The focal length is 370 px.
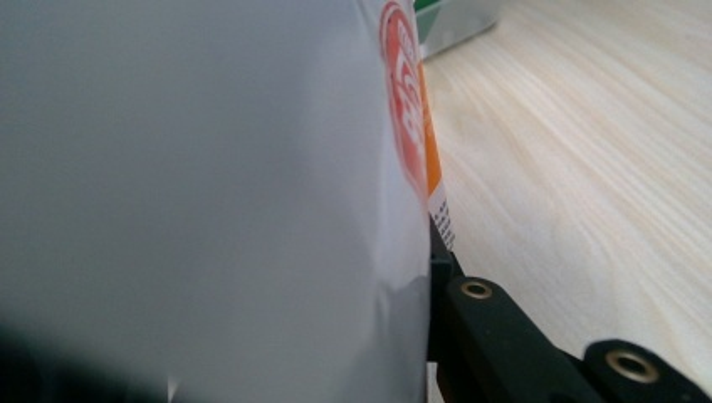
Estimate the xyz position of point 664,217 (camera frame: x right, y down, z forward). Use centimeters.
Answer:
(17.0, 0.9, 19.9)

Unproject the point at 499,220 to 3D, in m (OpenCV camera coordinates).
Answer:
(0.087, 0.012, 0.220)

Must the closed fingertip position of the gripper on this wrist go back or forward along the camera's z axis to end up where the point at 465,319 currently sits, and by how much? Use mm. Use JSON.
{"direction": "back", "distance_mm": 46}

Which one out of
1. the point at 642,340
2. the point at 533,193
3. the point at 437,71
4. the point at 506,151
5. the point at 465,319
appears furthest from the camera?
the point at 437,71

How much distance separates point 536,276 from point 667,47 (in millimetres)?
209

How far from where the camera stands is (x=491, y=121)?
0.26 metres

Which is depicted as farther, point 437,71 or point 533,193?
point 437,71

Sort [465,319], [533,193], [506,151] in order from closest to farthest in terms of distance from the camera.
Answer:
[465,319] < [533,193] < [506,151]

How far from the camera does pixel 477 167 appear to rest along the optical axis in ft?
0.80

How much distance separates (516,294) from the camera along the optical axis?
0.20m

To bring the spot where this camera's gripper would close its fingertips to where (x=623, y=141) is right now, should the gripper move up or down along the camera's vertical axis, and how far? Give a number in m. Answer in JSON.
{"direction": "up", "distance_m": 0.044}

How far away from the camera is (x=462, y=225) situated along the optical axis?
224 millimetres

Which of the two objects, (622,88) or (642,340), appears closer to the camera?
(642,340)

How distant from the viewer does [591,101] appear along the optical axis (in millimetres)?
252

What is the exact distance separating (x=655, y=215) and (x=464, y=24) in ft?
0.64

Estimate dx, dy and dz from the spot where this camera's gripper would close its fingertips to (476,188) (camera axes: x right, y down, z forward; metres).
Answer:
(0.069, -0.015, 0.123)

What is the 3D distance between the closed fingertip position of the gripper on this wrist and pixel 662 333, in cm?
15.8

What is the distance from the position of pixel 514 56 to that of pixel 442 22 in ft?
0.21

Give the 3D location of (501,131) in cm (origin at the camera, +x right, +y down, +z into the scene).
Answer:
(10.2, -4.9, 25.6)

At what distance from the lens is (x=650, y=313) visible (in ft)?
0.58

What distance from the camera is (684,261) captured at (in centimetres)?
18.5

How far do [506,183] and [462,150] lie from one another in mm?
40

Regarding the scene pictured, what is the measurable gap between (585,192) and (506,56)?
0.453 ft

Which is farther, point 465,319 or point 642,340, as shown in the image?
point 642,340

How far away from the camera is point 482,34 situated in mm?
316

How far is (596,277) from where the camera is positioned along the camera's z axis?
0.624 ft

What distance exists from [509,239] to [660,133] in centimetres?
12.1
